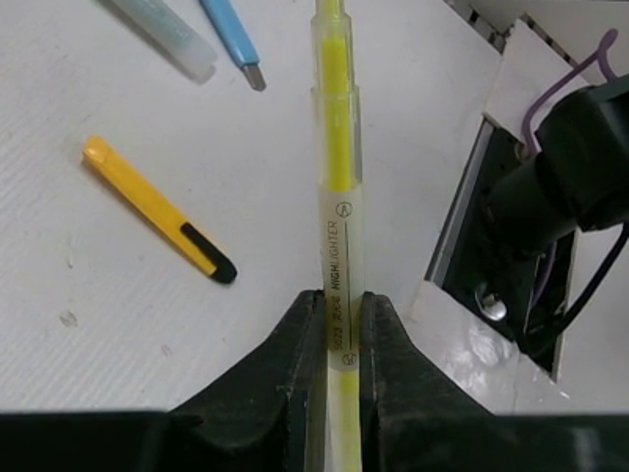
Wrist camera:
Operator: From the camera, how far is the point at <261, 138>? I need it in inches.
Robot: 15.5
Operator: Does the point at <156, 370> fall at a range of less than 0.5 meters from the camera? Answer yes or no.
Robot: Yes.
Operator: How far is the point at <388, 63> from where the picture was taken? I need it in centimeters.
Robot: 50.3
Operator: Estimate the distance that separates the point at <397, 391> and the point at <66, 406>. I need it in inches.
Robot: 8.9
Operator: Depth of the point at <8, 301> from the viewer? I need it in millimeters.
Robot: 278
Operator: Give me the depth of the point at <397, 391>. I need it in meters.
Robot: 0.085
